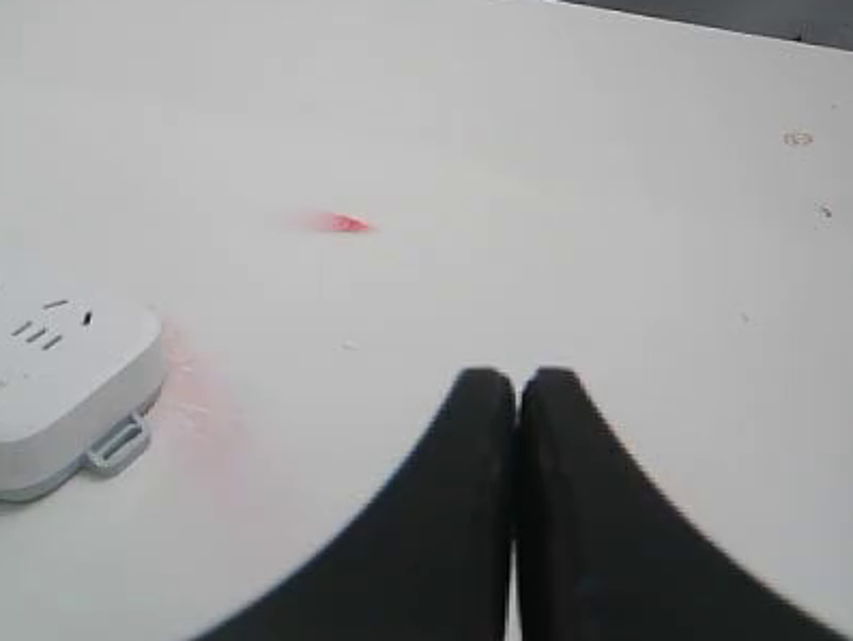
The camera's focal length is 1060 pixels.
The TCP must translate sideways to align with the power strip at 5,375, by 14.9 cm left.
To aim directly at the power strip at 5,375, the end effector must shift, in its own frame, down.
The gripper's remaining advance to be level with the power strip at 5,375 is 18.3 cm.
